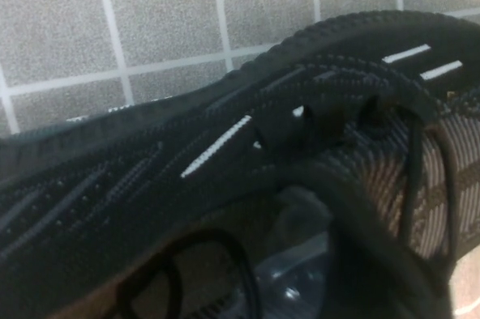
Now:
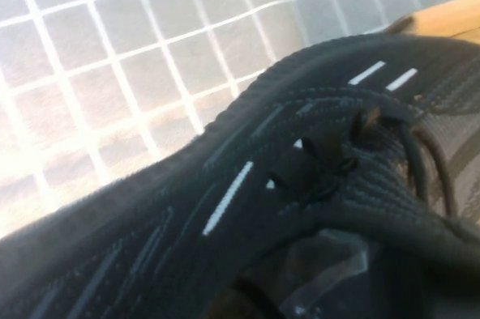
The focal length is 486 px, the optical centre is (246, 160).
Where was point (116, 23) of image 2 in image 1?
out of view
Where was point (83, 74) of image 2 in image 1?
out of view
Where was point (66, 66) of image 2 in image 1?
out of view
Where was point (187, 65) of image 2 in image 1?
out of view
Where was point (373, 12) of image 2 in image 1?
out of view
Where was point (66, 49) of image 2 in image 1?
out of view
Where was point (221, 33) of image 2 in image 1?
out of view
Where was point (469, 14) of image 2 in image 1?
out of view
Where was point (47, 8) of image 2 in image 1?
out of view
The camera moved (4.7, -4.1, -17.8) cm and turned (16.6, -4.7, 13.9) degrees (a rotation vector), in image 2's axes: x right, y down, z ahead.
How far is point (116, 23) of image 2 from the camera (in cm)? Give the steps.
Same point in image 1: out of view, so can't triangulate
Estimated depth ≈ 37.4 cm
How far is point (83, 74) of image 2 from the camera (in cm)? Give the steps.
Same point in image 1: out of view, so can't triangulate
Estimated depth ≈ 36.2 cm
